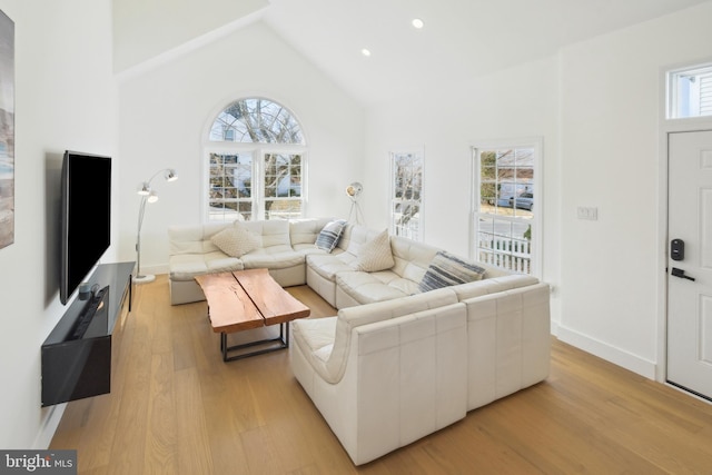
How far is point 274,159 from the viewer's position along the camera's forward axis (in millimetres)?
6742

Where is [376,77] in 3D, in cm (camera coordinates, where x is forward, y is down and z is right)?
(600, -249, 32)

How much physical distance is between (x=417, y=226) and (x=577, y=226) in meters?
2.69

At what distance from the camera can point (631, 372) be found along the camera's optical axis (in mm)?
3100

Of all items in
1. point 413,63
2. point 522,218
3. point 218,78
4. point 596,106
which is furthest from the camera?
point 218,78

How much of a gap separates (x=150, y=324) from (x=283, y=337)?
1468 mm

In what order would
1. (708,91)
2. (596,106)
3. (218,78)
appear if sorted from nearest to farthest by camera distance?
(708,91) < (596,106) < (218,78)

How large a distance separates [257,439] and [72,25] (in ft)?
10.1

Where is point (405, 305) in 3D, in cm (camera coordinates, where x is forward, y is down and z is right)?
(228, 40, 29)

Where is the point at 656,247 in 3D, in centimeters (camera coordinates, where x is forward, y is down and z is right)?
(294, 8, 229)

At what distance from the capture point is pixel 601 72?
3.25 metres

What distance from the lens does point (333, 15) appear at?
5.06 m

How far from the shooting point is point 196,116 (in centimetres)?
601

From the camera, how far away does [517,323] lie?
2.67 metres

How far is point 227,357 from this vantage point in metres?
3.30

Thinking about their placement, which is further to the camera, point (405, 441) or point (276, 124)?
point (276, 124)

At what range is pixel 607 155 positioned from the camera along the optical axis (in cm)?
323

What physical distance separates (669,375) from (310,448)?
8.90 feet

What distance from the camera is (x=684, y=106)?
2.81 meters

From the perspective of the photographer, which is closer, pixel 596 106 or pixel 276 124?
pixel 596 106

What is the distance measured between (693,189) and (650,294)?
834mm

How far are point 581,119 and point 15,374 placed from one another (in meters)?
4.24

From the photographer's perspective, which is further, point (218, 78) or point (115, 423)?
point (218, 78)
